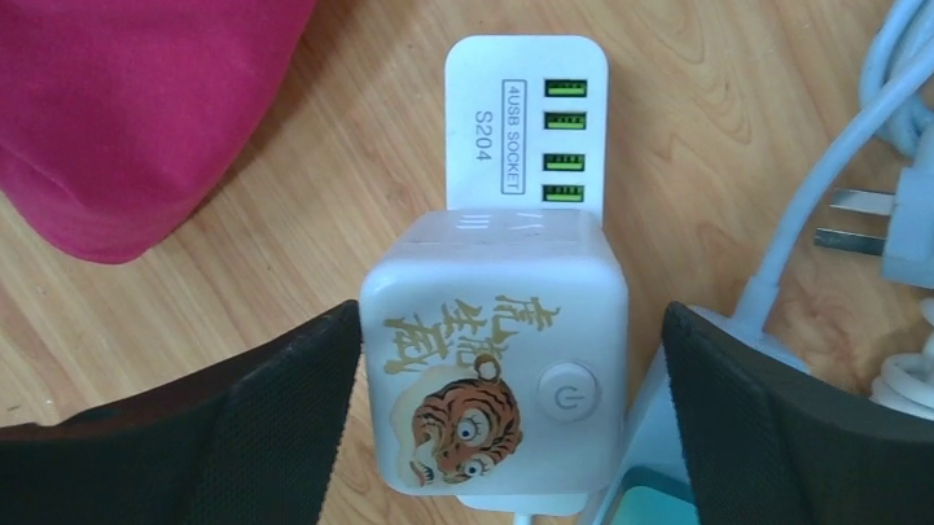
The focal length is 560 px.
Operator: Where's the red cloth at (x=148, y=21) relative to the claw, left or right?
Robot: Left.
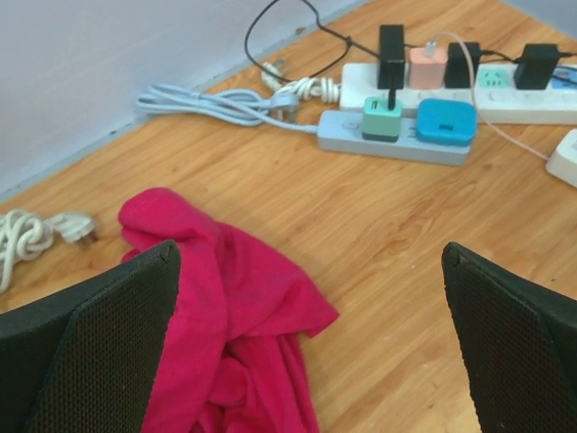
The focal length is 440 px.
Operator: Where's the grey power strip at (x=340, y=126) relative to the claw, left or right?
Robot: Right.
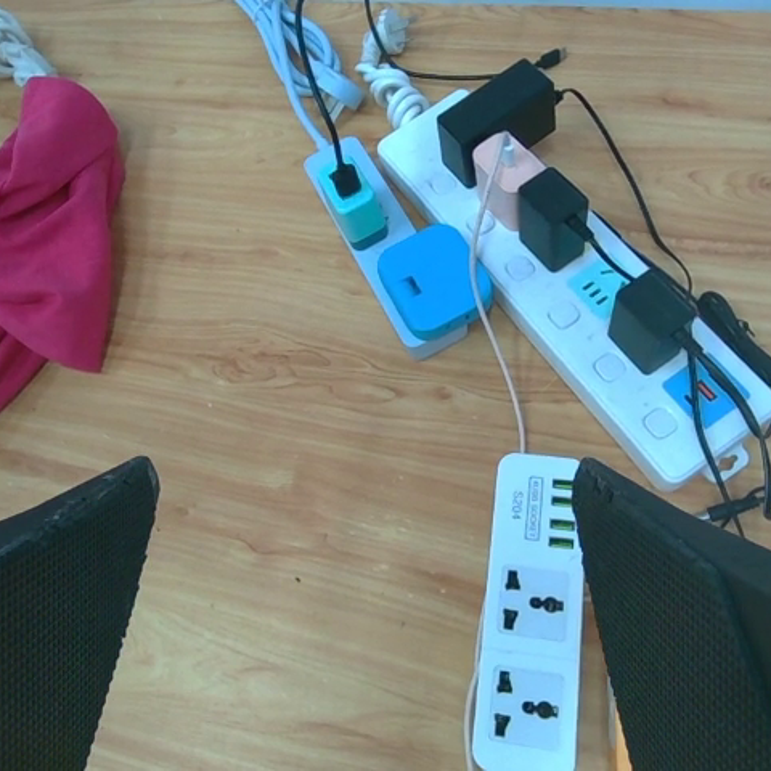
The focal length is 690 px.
Operator: Where's the white USB power strip at (x=535, y=579) relative to the claw, left or right?
Robot: Right.
